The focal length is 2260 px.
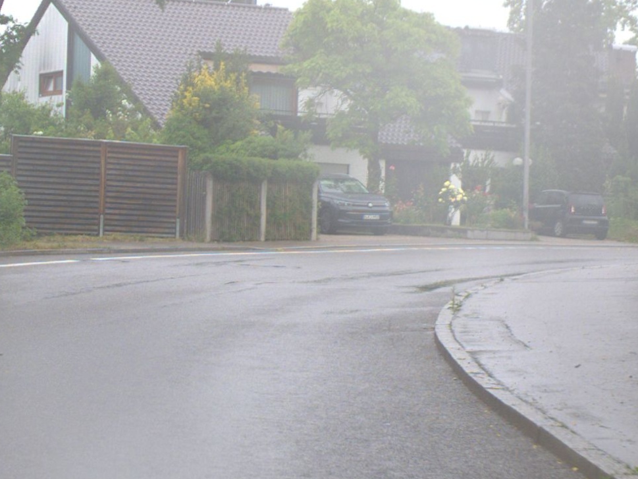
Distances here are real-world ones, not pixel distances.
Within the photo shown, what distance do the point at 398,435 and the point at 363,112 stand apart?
185ft

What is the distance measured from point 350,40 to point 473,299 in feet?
147

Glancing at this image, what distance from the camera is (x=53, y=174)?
4751 cm

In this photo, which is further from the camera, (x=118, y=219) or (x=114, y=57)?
(x=114, y=57)

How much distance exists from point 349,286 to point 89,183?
1893 centimetres

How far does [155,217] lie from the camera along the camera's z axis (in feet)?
161

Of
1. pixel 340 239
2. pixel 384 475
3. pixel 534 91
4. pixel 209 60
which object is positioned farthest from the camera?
pixel 534 91

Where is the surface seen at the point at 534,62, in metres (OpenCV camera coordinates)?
(7.41, -6.05, 77.71)

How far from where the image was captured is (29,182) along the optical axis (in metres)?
45.5

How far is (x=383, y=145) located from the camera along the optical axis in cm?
6541

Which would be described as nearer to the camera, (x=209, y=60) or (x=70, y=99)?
(x=209, y=60)

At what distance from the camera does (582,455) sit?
38.8 ft

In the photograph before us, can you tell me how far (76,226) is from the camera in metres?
47.9

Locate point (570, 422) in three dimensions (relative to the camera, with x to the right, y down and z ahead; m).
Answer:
(1.41, 1.01, 12.69)

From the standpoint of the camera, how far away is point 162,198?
48955 mm

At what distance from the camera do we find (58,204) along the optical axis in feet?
156

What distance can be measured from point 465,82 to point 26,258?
3144cm

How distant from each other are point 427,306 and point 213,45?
4720cm

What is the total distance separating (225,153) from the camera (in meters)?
51.5

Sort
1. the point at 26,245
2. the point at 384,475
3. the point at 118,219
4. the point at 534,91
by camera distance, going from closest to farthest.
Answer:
1. the point at 384,475
2. the point at 26,245
3. the point at 118,219
4. the point at 534,91

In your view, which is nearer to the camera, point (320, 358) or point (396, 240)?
point (320, 358)

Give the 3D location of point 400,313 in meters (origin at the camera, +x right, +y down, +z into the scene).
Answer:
(0.85, 0.77, 23.59)

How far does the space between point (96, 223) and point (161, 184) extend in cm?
191
